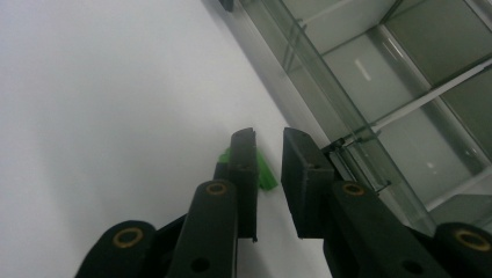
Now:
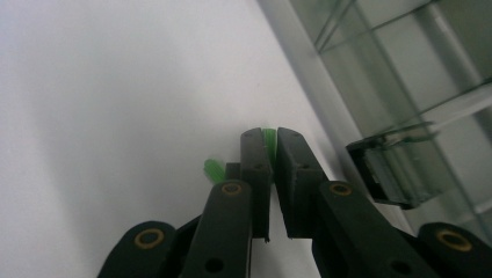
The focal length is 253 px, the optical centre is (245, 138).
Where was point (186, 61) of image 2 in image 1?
[173, 88]
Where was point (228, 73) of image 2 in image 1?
[210, 95]
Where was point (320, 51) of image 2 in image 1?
[287, 71]
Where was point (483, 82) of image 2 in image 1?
[431, 87]
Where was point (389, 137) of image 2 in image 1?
[347, 140]
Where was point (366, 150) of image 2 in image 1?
[329, 152]
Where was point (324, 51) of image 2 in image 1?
[290, 71]
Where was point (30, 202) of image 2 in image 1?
[38, 221]
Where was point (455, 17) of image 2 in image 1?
[401, 35]
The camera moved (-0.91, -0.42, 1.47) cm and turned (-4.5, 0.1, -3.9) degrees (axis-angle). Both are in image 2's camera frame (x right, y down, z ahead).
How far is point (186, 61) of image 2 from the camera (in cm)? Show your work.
Same point in image 1: (173, 88)
Lens distortion: small
Without the rotation = (173, 88) rotated by (4.5, -0.1, 3.9) degrees = (175, 62)
Shift in x = 175 - 186 = -11 px
Pixels from centre = 175 - 245 = -70 px
Depth = (focal length * move right - pixels from centre * move ahead) / shift = (253 * (-0.91) - (-70) * 1.47) / (-11) = (-230.23 - (-102.9)) / (-11) = -127.33 / (-11) = 11.6 cm
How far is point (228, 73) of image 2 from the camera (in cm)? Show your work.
Same point in image 1: (210, 95)
Lens distortion: small
Without the rotation = (210, 95) rotated by (4.5, -0.1, 3.9) degrees = (213, 72)
Shift in x = 213 - 228 = -15 px
Pixels from centre = 213 - 245 = -32 px
Depth = (focal length * move right - pixels from centre * move ahead) / shift = (253 * (-0.91) - (-32) * 1.47) / (-15) = (-230.23 - (-47.04)) / (-15) = -183.19 / (-15) = 12.2 cm
